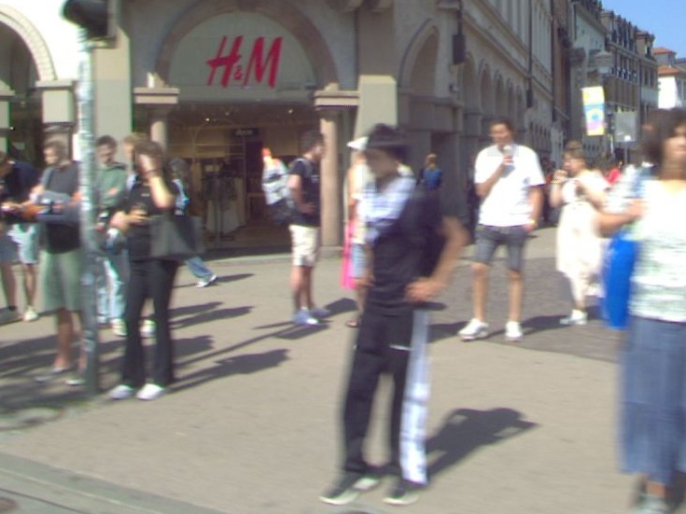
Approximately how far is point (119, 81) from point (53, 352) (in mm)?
6399

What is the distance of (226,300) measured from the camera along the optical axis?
10.5 m

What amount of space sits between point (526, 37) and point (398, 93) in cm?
1734

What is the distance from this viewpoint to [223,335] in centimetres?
848

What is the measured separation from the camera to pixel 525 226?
297 inches

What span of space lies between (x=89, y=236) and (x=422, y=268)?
119 inches

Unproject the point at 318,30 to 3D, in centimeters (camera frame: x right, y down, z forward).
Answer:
(-36, -344, 1438)

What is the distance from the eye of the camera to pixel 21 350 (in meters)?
8.32

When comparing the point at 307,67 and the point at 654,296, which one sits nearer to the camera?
the point at 654,296

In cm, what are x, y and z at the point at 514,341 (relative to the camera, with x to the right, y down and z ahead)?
(145, 68, 765)

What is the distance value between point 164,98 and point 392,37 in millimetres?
3714

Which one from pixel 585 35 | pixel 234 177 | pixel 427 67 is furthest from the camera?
pixel 585 35

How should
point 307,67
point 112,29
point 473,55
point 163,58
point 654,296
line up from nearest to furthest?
1. point 654,296
2. point 112,29
3. point 163,58
4. point 307,67
5. point 473,55

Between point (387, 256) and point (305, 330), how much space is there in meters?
4.42

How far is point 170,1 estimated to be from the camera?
13.9 meters

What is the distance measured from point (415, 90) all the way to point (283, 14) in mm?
3984

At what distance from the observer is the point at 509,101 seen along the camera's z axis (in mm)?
27966

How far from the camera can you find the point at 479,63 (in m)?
21.6

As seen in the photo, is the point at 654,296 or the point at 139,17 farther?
the point at 139,17

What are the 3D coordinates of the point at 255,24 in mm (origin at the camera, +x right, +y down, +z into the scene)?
(-1494, -3890, 15943)

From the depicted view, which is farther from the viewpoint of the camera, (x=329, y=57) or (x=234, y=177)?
(x=234, y=177)

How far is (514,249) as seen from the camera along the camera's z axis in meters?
7.59

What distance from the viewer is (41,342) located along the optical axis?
8599mm
